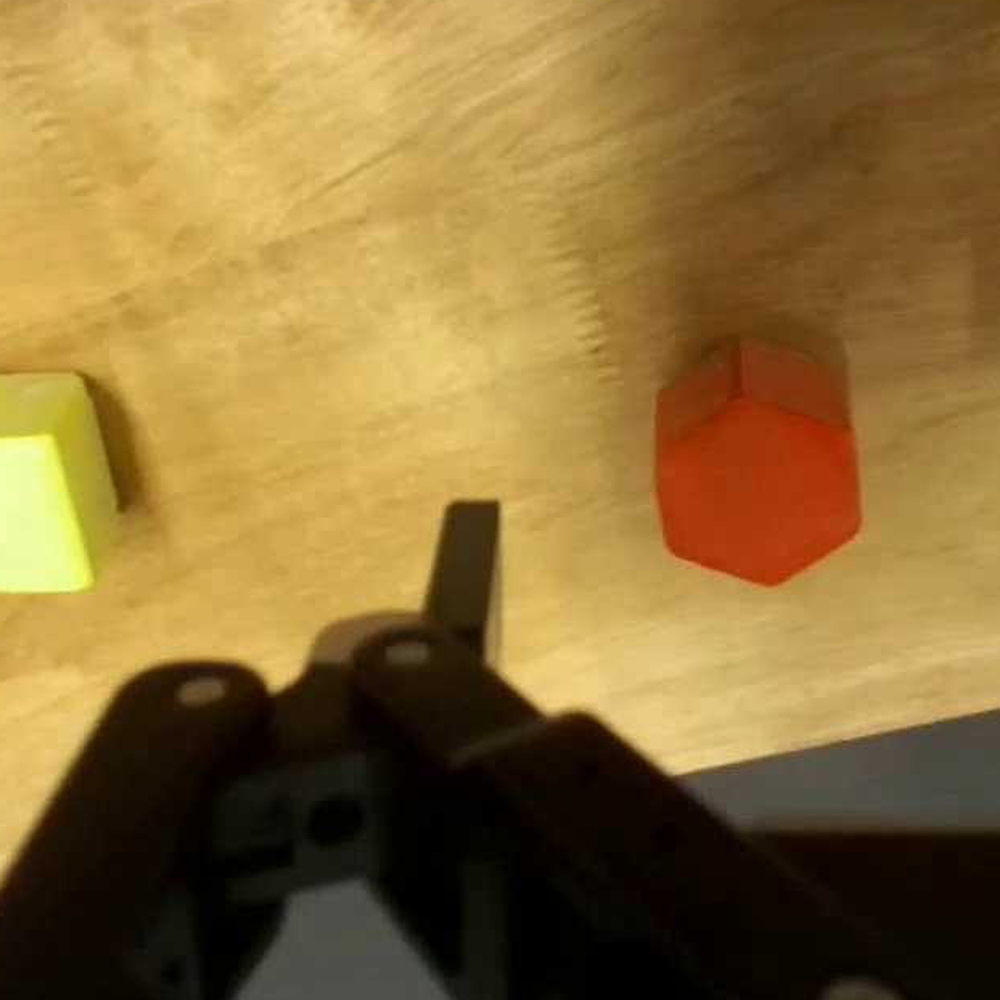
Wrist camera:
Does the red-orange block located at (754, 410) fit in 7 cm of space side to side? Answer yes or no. Yes.
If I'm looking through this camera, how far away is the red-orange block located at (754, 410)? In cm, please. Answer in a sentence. The red-orange block located at (754, 410) lies at roughly 19.8 cm from the camera.
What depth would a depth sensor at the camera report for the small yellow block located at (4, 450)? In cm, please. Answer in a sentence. The estimated depth of the small yellow block located at (4, 450) from the camera is 21.3 cm.
